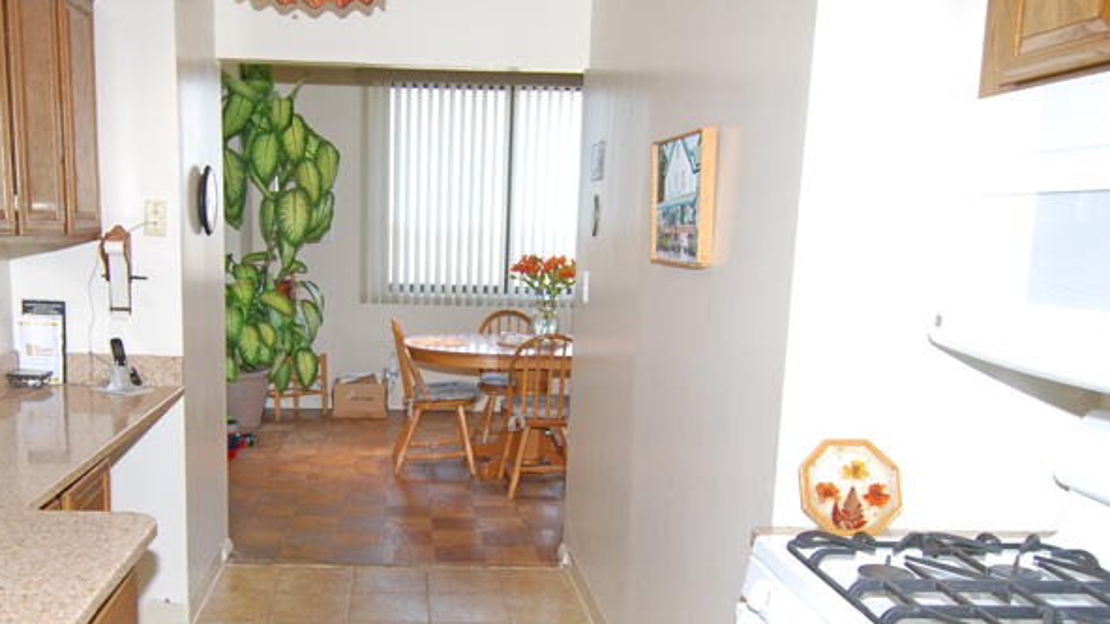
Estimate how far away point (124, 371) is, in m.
3.33
